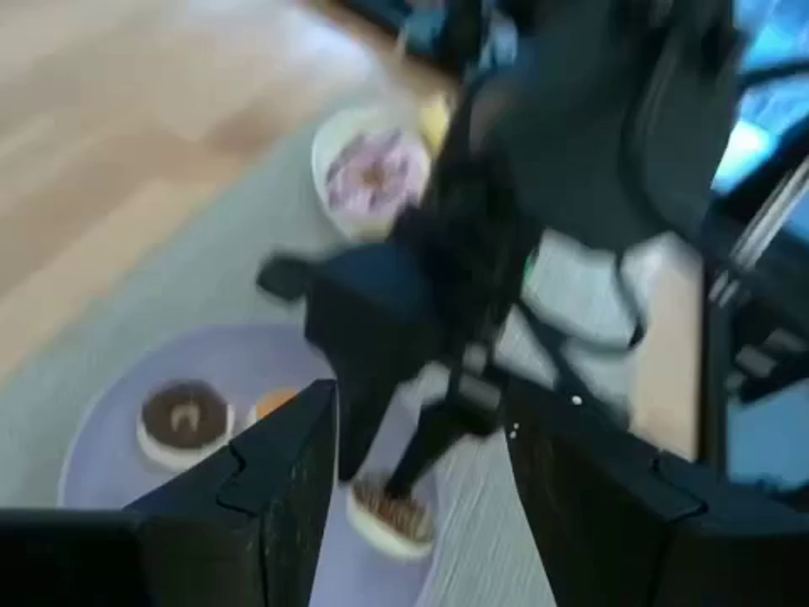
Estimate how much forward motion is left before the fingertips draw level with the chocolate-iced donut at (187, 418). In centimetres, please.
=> approximately 15.8 centimetres
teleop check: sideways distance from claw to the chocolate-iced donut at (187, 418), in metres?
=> left by 0.101 metres
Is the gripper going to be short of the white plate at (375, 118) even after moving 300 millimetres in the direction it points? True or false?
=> true
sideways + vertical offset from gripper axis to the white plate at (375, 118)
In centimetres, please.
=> right by 0.6 centimetres, up by 4.9 centimetres
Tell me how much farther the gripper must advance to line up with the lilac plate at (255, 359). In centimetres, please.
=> approximately 20.7 centimetres
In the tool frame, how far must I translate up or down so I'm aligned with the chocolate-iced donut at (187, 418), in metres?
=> down by 0.100 metres
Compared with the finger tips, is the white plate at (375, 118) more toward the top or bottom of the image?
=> top
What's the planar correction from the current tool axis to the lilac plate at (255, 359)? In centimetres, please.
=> left by 7.2 centimetres, down by 8.8 centimetres
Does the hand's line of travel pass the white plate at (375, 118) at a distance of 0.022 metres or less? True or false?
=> false
